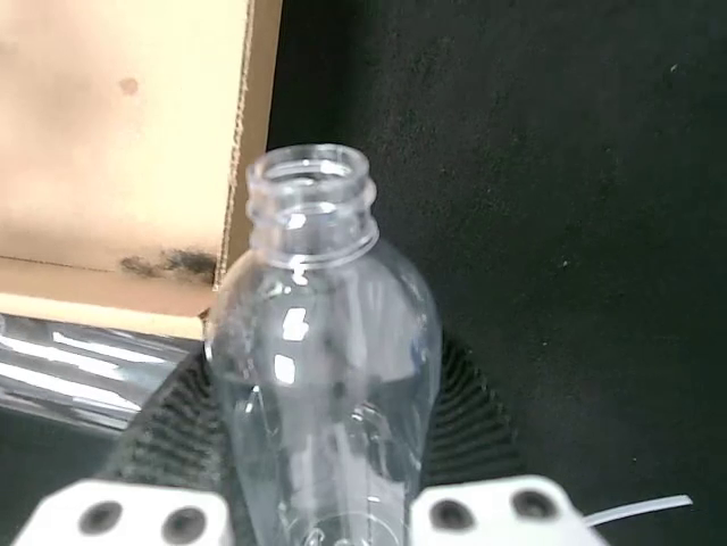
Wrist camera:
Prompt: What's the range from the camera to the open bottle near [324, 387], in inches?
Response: 3.9

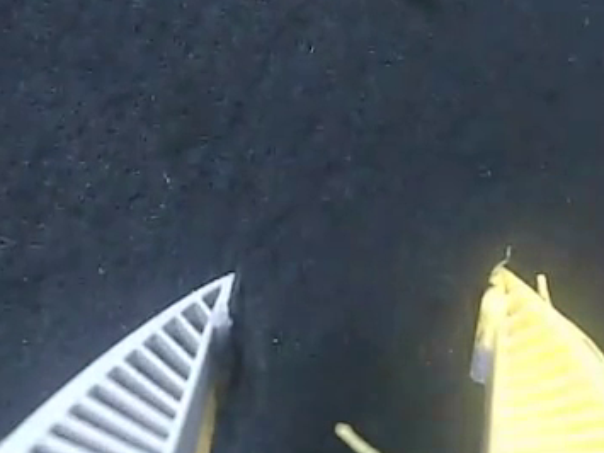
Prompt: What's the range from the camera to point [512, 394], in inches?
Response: 4.1

